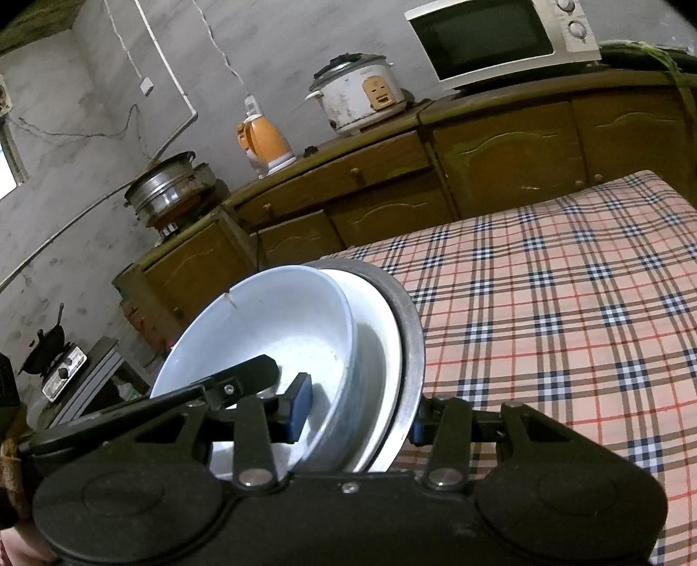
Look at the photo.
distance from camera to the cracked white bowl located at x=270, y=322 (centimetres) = 17.1
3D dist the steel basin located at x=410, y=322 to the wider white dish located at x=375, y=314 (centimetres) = 1.6
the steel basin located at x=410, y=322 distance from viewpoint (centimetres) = 12.2
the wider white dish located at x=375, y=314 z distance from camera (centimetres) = 13.2
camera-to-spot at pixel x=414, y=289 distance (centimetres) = 58.3
